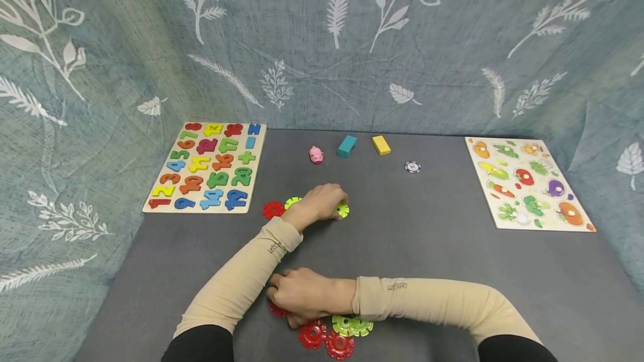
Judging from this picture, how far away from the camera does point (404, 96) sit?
60.9cm

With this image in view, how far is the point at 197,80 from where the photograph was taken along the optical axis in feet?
1.849

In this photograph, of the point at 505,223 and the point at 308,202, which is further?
the point at 505,223

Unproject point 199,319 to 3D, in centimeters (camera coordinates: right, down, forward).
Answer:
(-17.2, 19.8, 31.9)

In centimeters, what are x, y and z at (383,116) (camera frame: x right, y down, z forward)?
(13.4, -18.8, 66.4)

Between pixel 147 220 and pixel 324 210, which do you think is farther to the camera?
pixel 147 220

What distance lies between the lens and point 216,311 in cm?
32.4

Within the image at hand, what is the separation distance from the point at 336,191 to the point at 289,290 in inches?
8.19

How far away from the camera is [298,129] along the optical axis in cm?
69.1

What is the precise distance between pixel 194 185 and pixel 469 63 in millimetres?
673

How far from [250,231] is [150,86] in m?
0.395

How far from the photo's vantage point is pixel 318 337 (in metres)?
0.418

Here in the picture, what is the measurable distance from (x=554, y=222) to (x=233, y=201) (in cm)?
71.5

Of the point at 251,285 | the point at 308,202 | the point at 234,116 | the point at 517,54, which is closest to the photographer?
the point at 251,285

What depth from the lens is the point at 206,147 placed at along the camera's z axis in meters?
0.625

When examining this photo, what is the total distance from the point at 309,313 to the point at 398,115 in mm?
546

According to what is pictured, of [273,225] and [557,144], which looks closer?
[273,225]

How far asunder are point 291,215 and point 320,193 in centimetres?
8.2

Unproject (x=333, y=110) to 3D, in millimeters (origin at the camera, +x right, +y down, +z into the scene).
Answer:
(1, -201, 646)

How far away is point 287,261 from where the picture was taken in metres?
0.494

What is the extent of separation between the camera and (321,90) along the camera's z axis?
1.942 ft

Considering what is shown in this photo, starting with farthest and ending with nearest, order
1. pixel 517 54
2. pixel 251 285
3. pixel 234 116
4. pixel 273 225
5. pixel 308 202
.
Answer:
1. pixel 234 116
2. pixel 517 54
3. pixel 308 202
4. pixel 273 225
5. pixel 251 285

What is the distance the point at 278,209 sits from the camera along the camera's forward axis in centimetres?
54.4
